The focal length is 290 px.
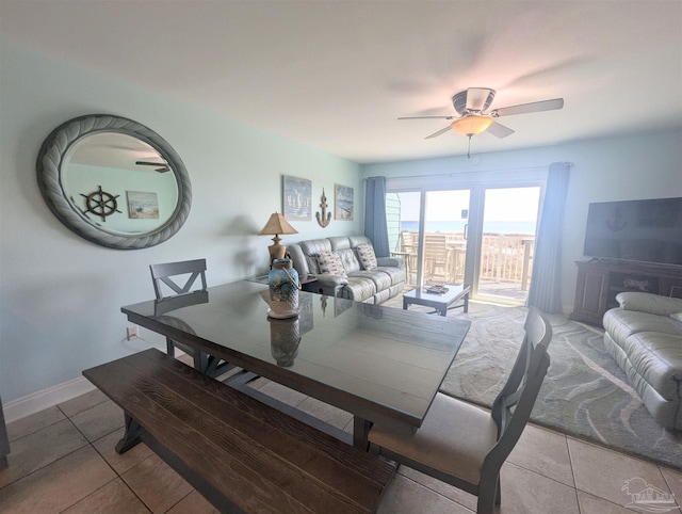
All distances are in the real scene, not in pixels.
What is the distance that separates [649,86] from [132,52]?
3656 millimetres

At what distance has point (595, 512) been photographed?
4.12ft

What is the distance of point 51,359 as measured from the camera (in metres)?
1.93

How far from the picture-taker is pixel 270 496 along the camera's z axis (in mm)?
868

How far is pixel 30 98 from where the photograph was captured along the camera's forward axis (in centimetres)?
177

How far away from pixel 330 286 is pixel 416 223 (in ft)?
8.26

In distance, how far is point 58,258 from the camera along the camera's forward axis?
1.92 metres

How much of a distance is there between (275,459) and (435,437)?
595mm

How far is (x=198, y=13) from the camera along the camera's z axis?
145 centimetres

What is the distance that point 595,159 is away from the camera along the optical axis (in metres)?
3.62

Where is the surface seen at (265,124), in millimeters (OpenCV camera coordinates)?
(-810, -1430, 3072)

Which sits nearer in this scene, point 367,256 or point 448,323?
point 448,323

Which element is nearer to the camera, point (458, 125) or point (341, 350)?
point (341, 350)

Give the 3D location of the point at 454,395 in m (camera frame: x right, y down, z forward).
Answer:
(0.83, 1.00, 2.07)

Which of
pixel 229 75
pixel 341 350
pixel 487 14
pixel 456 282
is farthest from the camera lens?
pixel 456 282

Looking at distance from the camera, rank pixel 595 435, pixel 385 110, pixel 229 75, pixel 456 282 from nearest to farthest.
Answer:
pixel 595 435 < pixel 229 75 < pixel 385 110 < pixel 456 282

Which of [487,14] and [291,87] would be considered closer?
[487,14]

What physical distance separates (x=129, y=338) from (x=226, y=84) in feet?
7.04

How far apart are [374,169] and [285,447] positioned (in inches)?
192

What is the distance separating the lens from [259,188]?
3.35 metres

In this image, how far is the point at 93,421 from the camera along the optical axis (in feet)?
5.89

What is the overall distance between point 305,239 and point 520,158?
329 cm

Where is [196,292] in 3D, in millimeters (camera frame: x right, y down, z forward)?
(-1059, 262, 2092)
